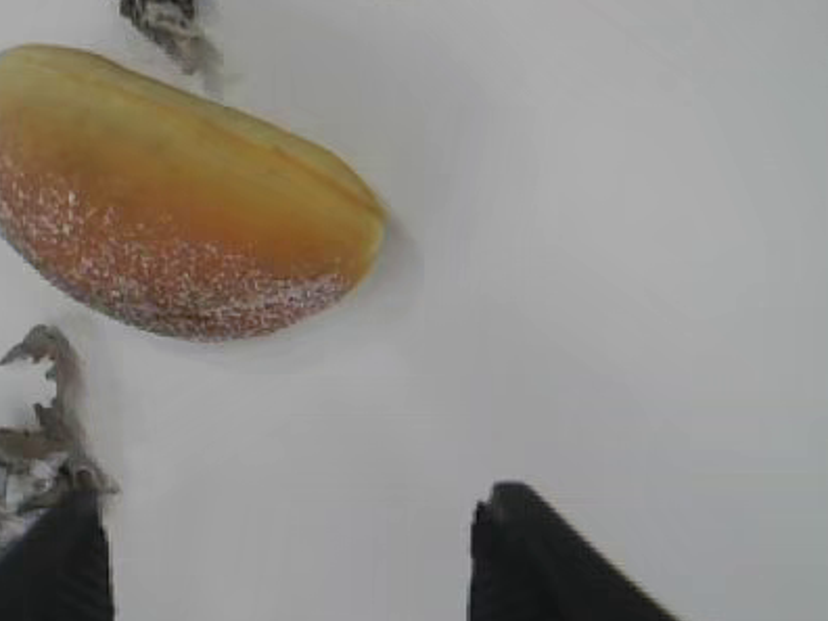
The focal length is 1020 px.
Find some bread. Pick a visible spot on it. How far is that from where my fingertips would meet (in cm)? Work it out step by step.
Where the fingertips would meet: pixel (285, 518), depth ≈ 12.1 cm
Bread: pixel (176, 214), depth ≈ 24.3 cm
Forward = object depth − fingertip depth = 24.3 − 12.1 = 12.2 cm
Right of the fingertips ≈ -2.7 cm
Down from the fingertips ≈ -4.6 cm
Total distance = √(forward² + right² + down²) = √(12.2² + (-2.7)² + (-4.6)²) = 13.3 cm
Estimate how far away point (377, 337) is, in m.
0.29
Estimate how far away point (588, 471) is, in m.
0.28
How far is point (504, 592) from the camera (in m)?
0.10
